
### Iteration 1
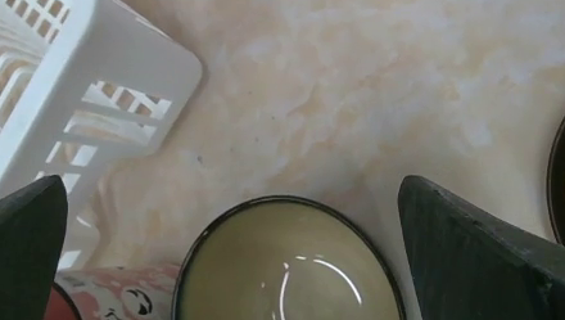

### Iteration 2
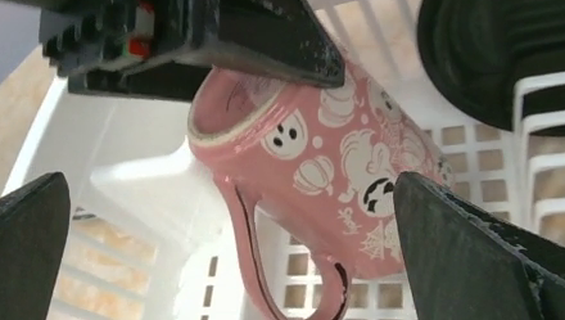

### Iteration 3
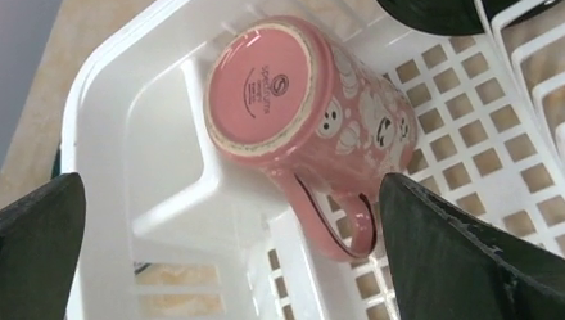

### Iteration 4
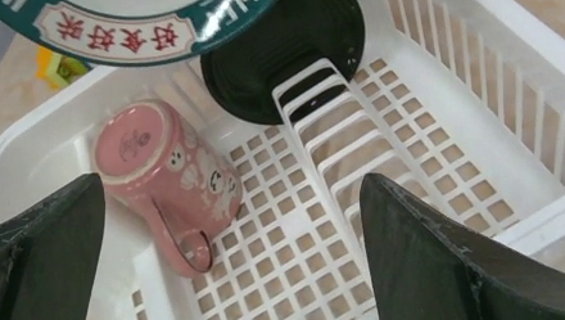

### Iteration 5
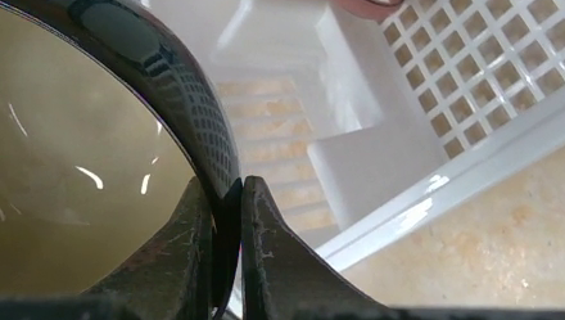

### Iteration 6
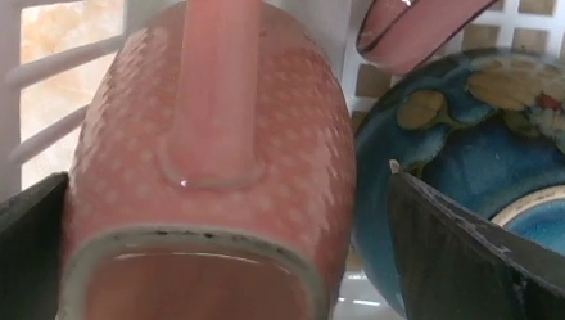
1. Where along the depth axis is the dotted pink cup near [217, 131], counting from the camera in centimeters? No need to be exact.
10 centimetres
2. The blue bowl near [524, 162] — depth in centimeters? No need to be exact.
18 centimetres
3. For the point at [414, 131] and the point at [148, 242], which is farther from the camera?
The point at [414, 131]
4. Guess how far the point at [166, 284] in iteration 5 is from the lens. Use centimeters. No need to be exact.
8 centimetres
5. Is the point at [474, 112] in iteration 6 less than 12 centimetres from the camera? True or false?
False
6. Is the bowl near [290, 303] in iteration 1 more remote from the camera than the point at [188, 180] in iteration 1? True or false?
False
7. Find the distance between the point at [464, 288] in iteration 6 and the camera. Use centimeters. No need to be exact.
10 centimetres
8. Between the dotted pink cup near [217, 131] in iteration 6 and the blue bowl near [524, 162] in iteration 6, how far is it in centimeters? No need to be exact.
12 centimetres
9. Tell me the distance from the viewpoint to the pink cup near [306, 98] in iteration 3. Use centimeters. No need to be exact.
28 centimetres
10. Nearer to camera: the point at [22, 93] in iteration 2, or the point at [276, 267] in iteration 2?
The point at [276, 267] in iteration 2
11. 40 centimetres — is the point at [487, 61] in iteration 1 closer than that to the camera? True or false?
True
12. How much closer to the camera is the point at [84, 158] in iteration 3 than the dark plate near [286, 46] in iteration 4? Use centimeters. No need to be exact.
15 centimetres
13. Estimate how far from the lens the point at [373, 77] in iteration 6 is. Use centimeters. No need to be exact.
22 centimetres
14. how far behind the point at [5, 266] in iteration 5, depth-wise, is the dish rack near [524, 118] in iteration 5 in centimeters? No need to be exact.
4 centimetres
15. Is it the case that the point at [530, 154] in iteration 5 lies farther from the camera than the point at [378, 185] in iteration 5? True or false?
False
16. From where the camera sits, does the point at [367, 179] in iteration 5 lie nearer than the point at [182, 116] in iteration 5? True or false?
False
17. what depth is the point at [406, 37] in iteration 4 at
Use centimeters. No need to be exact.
51 centimetres
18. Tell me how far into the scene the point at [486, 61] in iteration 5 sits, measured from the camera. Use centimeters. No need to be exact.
36 centimetres
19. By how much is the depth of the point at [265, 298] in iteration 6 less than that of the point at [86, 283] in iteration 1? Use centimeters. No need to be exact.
18 centimetres
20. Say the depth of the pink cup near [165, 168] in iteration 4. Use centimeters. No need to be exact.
42 centimetres
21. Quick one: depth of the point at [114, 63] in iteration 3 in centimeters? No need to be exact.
35 centimetres
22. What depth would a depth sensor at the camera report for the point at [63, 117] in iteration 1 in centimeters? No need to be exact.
27 centimetres
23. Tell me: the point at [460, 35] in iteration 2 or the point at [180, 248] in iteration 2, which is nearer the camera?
The point at [460, 35] in iteration 2
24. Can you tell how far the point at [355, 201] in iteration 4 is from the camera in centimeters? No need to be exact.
47 centimetres
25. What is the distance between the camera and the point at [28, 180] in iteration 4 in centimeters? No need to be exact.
49 centimetres
